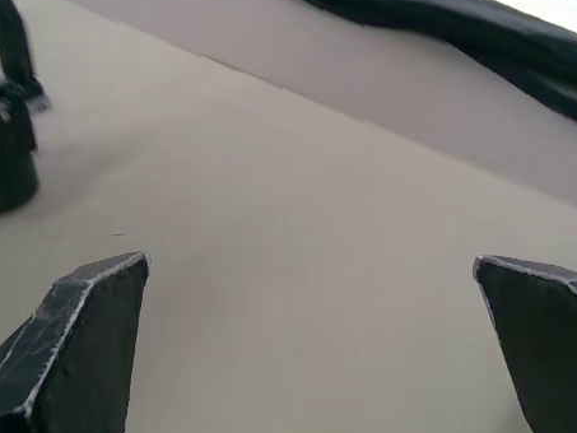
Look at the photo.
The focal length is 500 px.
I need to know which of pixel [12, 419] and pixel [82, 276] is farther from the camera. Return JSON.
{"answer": "pixel [82, 276]"}

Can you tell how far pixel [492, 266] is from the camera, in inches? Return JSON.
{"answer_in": 4}

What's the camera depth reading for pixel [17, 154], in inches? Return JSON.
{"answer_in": 11}

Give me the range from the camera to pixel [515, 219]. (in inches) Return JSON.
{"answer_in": 13}

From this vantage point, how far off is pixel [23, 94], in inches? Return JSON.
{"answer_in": 10}

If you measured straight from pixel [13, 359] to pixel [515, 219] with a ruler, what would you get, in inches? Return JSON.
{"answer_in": 13}

